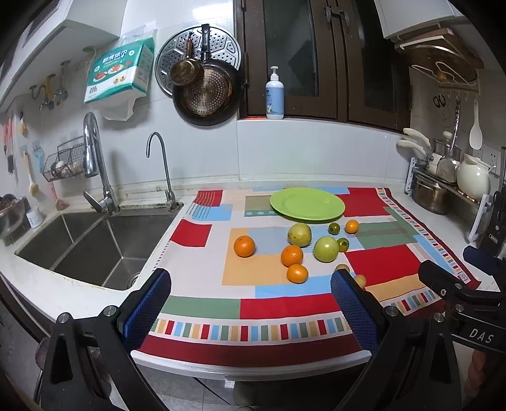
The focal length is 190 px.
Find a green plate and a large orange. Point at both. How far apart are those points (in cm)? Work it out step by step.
Green plate: pixel (303, 203), depth ≈ 56.7 cm
Large orange: pixel (297, 273), depth ≈ 29.5 cm
Offset across the image ≈ 15.2 cm
Depth offset = 56.7 - 29.5 = 27.2 cm
Total distance = √(offset across the image² + depth offset²) = √(15.2² + 27.2²) = 31.2 cm
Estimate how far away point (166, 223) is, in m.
0.594
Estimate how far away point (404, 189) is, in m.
0.650
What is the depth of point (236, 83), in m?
0.484
